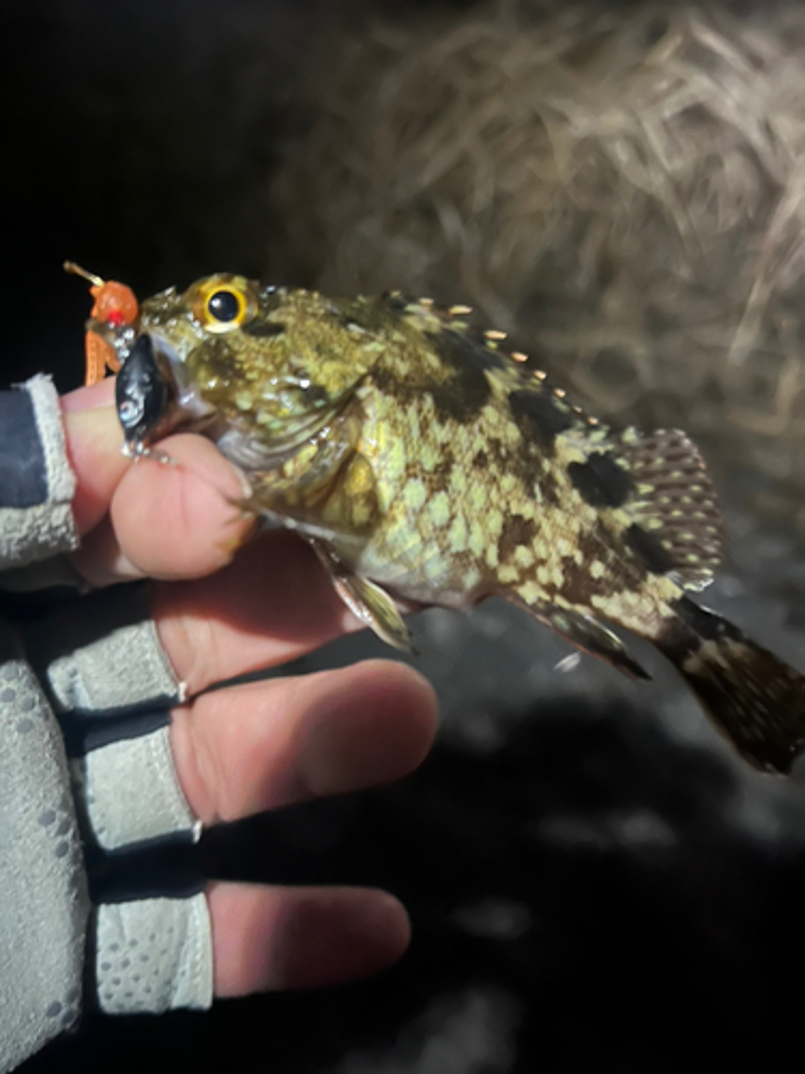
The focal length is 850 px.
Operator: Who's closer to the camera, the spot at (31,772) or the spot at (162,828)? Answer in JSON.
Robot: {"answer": "spot at (31,772)"}
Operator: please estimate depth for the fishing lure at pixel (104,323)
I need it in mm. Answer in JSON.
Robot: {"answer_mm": 120}
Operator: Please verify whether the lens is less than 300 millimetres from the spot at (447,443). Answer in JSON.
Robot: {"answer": true}
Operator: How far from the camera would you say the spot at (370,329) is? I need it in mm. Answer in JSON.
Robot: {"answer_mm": 130}
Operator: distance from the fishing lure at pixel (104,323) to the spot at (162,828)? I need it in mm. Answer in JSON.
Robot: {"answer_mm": 95}
